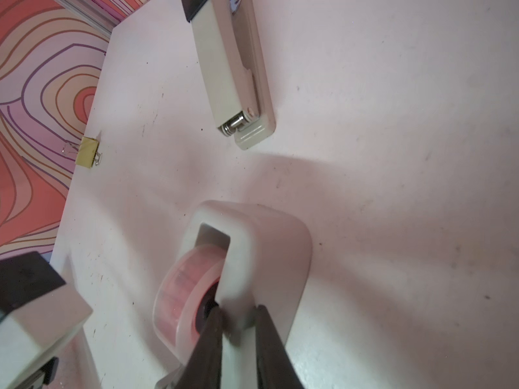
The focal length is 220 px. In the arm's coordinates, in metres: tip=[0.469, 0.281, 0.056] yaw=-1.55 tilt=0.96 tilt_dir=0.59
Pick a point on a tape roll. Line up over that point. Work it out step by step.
Tape roll: pixel (186, 285)
Spot straight below the gripper: (275, 309)
Error right in the picture ~ -0.029 m
Error up in the picture ~ 0.012 m
Picture right, in the arm's axes = (cos(yaw), sin(yaw)) = (cos(-1.55), sin(-1.55)) = (0.021, -1.000)
Picture up, in the arm's axes = (-sin(yaw), cos(yaw)) = (1.000, 0.021)
Move = error right * picture right + error up * picture up = -0.029 * (0.021, -1.000) + 0.012 * (1.000, 0.021) = (0.011, 0.029) m
Target = tip + move = (0.469, 0.281) + (0.011, 0.029) = (0.480, 0.310) m
Distance to move = sqrt(0.011**2 + 0.029**2) = 0.031 m
Lined up to begin with (within 0.02 m)? 0.031 >= 0.02, so no
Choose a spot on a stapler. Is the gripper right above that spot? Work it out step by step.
Stapler: pixel (229, 74)
Spot straight below the gripper: (275, 309)
Error right in the picture ~ -0.013 m
Error up in the picture ~ 0.132 m
Picture right, in the arm's axes = (cos(yaw), sin(yaw)) = (cos(-1.55), sin(-1.55)) = (0.021, -1.000)
Picture up, in the arm's axes = (-sin(yaw), cos(yaw)) = (1.000, 0.021)
Move = error right * picture right + error up * picture up = -0.013 * (0.021, -1.000) + 0.132 * (1.000, 0.021) = (0.132, 0.016) m
Target = tip + move = (0.469, 0.281) + (0.132, 0.016) = (0.601, 0.297) m
Distance to move = sqrt(0.132**2 + 0.016**2) = 0.133 m
Lined up (within 0.02 m)? 0.133 >= 0.02, so no
